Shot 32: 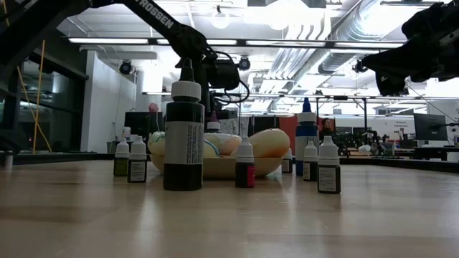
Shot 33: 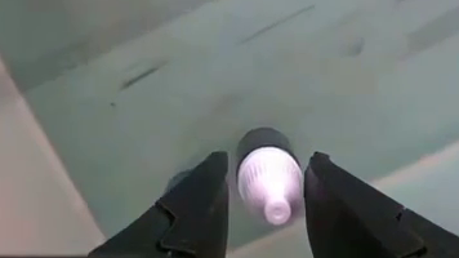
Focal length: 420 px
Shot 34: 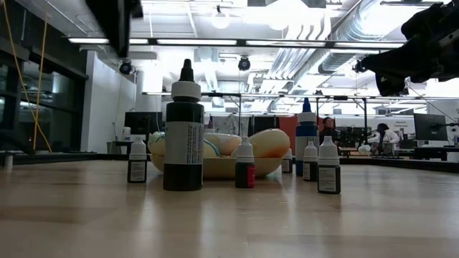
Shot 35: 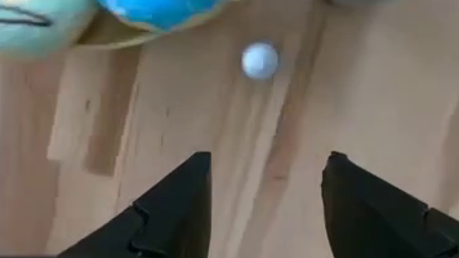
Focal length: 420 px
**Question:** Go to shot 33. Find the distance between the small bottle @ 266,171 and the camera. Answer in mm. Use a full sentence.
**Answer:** The small bottle @ 266,171 lies at roughly 105 mm from the camera.

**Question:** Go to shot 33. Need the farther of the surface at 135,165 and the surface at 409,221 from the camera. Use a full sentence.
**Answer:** Seen from the camera, of the surface at 135,165 and the surface at 409,221 the further one is the surface at 135,165.

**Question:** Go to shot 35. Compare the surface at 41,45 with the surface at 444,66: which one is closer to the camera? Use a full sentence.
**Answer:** Of the surface at 41,45 and the surface at 444,66, nearest the camera position is the surface at 41,45.

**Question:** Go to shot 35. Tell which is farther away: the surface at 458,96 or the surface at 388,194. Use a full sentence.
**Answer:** Between the surface at 458,96 and the surface at 388,194, the greater distance from the camera belongs to the surface at 458,96.

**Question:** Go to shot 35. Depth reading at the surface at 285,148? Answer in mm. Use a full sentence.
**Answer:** The photo places the surface at 285,148 at a depth of 247 mm.

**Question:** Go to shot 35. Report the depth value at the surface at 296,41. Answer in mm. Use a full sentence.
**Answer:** Looking through the camera, the surface at 296,41 is about 234 mm away.

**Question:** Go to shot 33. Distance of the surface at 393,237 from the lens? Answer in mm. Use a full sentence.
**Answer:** The distance from the camera to the surface at 393,237 is 66 mm.

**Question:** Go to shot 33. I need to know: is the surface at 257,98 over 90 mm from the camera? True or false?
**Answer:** true

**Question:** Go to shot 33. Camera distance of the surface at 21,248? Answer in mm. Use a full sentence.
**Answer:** The distance between the camera and the surface at 21,248 comes out to 151 mm.

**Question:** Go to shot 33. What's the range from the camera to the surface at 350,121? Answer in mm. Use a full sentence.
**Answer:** In camera coordinates, the surface at 350,121 has a depth of 140 mm.

